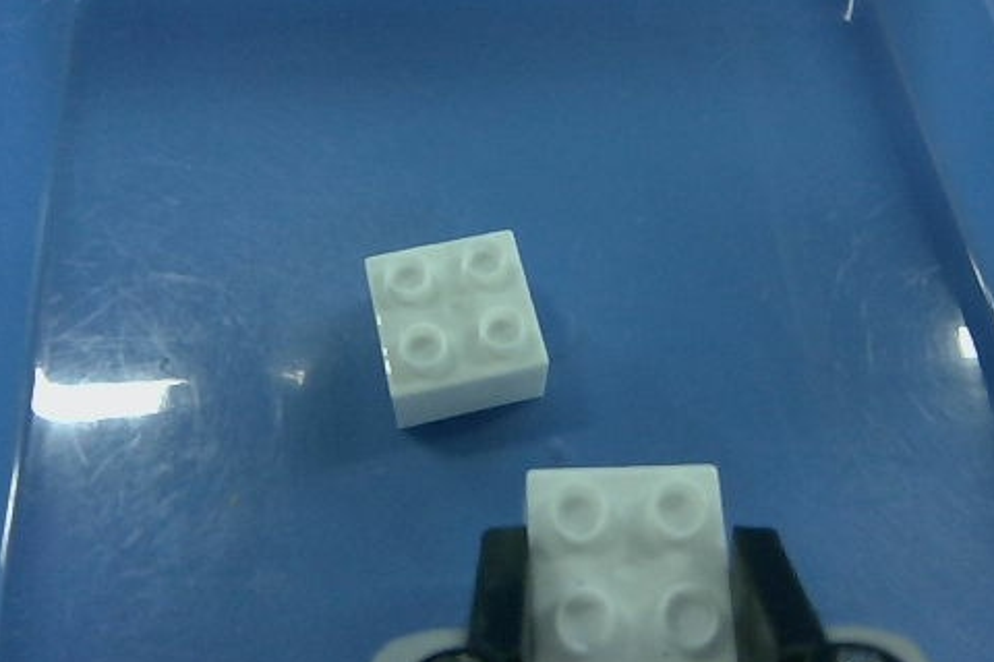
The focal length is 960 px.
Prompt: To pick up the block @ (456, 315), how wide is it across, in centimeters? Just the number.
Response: 3.1

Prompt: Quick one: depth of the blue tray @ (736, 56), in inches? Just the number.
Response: 10.4

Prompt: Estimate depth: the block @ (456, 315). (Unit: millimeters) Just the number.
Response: 197

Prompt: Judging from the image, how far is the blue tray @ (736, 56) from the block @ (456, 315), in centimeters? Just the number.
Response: 11.6

